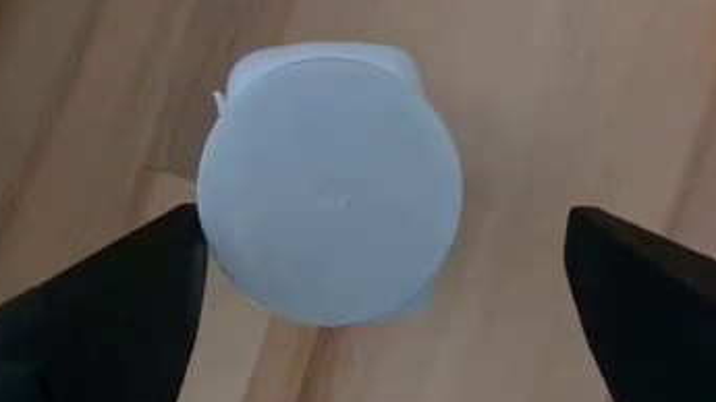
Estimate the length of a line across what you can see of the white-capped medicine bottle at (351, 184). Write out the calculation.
True size ≈ 3.8 cm
Edge pixels: (196, 184), (461, 184)
Apparent size = 461 - 196 = 265 px
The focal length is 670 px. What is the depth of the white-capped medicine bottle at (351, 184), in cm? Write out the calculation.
Distance = focal length · true size / apparent size = 670 · 3.8 / 265 = 9.6 cm
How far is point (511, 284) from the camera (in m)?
0.182
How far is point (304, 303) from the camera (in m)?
0.098
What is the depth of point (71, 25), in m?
0.181
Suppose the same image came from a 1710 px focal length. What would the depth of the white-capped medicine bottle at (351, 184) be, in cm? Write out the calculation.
Distance = focal length · true size / apparent size = 1710 · 3.8 / 265 = 24.5 cm
